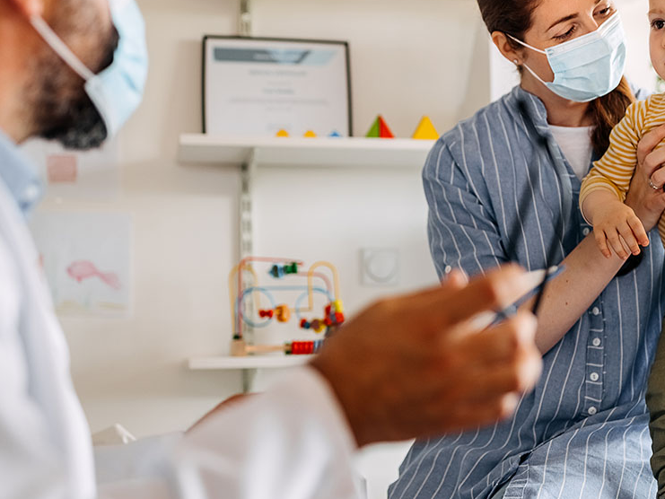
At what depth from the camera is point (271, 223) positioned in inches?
96.9

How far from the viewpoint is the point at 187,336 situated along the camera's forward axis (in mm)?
2407

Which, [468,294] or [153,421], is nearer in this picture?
[468,294]

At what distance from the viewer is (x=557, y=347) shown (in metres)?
1.40

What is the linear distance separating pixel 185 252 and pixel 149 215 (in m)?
0.14

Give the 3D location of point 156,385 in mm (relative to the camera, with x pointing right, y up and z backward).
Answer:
(-467, -362, -2379)

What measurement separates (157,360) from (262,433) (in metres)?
1.89

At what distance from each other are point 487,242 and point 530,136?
21cm

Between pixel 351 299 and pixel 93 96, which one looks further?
pixel 351 299

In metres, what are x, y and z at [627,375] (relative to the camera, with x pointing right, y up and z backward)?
(0.47, -0.20, -1.40)

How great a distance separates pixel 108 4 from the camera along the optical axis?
0.85 m

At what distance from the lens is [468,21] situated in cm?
258

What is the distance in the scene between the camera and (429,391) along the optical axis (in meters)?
0.56

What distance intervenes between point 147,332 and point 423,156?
87 centimetres

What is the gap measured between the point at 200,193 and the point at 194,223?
0.27ft

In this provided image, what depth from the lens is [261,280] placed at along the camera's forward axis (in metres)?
2.43

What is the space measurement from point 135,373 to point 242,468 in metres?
1.90

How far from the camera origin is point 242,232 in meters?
2.44

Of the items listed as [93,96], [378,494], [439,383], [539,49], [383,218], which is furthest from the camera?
[383,218]

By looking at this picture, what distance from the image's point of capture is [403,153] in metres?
2.32

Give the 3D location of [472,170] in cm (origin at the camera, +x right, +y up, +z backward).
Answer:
(24, 13, -151)

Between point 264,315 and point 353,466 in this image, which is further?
point 264,315

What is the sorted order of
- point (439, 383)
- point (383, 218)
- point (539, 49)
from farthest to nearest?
point (383, 218)
point (539, 49)
point (439, 383)
